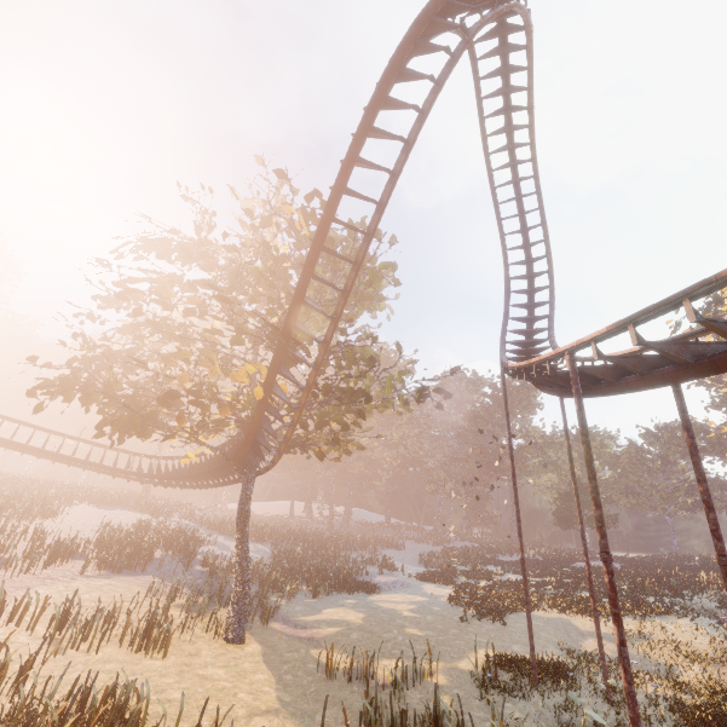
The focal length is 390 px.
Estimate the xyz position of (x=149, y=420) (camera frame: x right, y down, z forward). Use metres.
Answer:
(-8.12, 2.14, 14.84)

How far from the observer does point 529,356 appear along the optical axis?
16.8 m

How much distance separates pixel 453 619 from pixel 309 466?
39503 millimetres

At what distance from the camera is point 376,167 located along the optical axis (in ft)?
35.6

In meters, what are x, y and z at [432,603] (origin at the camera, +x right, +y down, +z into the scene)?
(4.22, 14.62, 23.91)

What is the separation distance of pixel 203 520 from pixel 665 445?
62.4 metres

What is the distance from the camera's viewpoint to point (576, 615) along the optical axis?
2157 centimetres

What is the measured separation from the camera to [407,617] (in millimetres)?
20658

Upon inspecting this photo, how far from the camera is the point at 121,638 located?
1325 cm

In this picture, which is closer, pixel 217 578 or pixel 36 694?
pixel 36 694

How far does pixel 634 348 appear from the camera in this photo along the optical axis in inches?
365

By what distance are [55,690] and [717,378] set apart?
7797 cm

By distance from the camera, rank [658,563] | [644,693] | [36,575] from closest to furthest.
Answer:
[644,693] < [36,575] < [658,563]

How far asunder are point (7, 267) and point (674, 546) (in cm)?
12365

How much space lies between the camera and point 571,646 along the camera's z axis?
59.2ft

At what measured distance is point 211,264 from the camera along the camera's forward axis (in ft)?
54.9

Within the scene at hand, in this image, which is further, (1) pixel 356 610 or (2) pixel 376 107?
(1) pixel 356 610

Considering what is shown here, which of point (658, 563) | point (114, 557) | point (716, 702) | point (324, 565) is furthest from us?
point (658, 563)

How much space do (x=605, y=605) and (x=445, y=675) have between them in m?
15.5

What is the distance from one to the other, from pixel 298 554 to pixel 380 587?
12167 millimetres

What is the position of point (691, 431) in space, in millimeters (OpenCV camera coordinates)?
(6553, 1345, 7673)

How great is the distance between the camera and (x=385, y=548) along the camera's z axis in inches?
2079

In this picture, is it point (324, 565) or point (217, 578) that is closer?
point (217, 578)
